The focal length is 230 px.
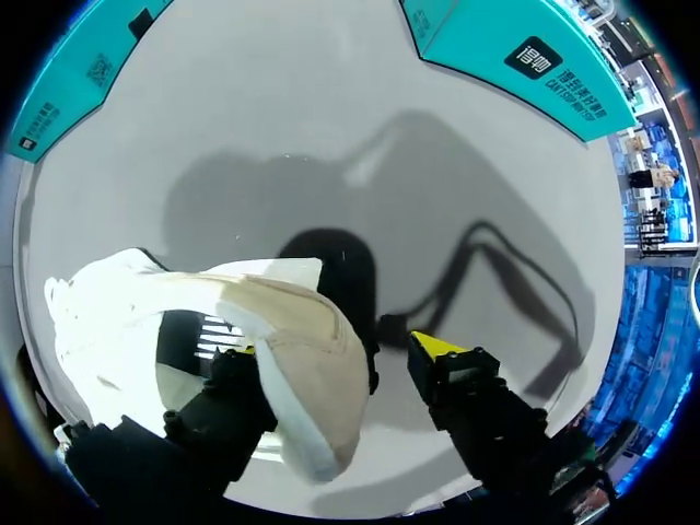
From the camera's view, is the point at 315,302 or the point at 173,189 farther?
the point at 173,189

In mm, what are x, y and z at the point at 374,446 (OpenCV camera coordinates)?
(19, 187, 163)

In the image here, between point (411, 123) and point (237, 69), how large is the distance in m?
0.167

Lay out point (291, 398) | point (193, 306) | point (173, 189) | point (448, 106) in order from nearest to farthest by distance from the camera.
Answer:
point (291, 398) → point (193, 306) → point (173, 189) → point (448, 106)

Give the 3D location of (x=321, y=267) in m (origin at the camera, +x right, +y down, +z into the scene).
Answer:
(-0.021, 0.010, 0.145)

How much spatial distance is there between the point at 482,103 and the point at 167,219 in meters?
0.312

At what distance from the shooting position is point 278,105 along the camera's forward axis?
0.149 m

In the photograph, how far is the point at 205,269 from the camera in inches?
5.60

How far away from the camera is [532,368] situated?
0.633 ft

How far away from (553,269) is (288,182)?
0.290 metres

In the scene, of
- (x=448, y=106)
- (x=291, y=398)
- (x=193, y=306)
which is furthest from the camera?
(x=448, y=106)

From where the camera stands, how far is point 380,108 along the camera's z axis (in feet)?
0.532

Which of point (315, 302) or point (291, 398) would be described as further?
point (315, 302)

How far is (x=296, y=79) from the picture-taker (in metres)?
0.151

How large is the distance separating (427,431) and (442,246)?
183 millimetres

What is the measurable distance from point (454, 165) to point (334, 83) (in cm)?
12.2

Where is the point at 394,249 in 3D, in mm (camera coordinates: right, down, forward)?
(28, -1, 164)

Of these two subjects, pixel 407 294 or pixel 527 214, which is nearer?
pixel 407 294

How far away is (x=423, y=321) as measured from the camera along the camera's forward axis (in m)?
0.168

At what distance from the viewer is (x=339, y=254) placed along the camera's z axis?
15.8 centimetres

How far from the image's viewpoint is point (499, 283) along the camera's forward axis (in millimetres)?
180

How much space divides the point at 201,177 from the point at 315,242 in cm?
10.2

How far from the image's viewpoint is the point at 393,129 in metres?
0.164
